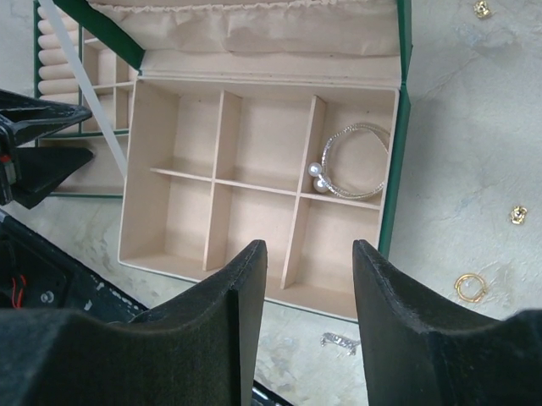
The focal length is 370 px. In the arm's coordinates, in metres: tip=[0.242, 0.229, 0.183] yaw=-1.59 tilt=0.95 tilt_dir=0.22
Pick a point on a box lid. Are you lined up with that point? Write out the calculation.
Box lid: at (336, 41)
Where the gripper would land if it went straight down: (373, 229)
Error right in the picture ≈ -0.011 m
Error up in the picture ≈ 0.128 m
Picture right, in the arm's axes = (cos(yaw), sin(yaw)) = (cos(-1.59), sin(-1.59)) = (-0.019, -1.000)
Picture up, in the arm's axes = (-sin(yaw), cos(yaw)) = (1.000, -0.019)
Move = error right * picture right + error up * picture up = -0.011 * (-0.019, -1.000) + 0.128 * (1.000, -0.019) = (0.128, 0.009) m
Goal = tip + move = (0.242, 0.229) + (0.128, 0.009) = (0.370, 0.238) m
Length of the move = sqrt(0.128^2 + 0.009^2) = 0.128 m
Lined up (within 0.02 m)? 0.128 >= 0.02, so no
